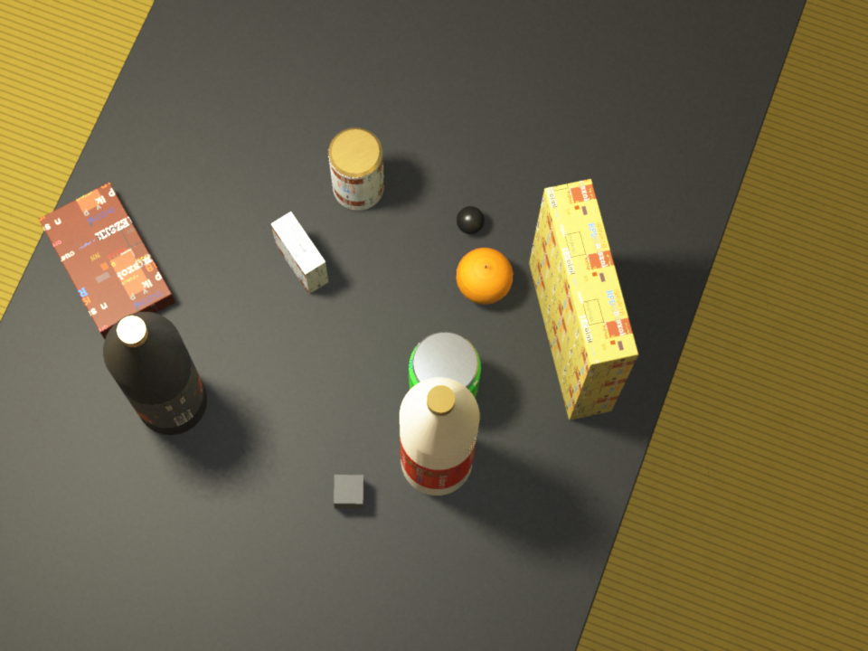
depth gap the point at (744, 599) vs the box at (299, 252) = 82 cm
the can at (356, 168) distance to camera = 203 cm
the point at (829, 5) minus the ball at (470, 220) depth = 108 cm
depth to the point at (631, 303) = 212 cm
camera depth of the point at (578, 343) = 187 cm
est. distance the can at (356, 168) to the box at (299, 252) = 12 cm
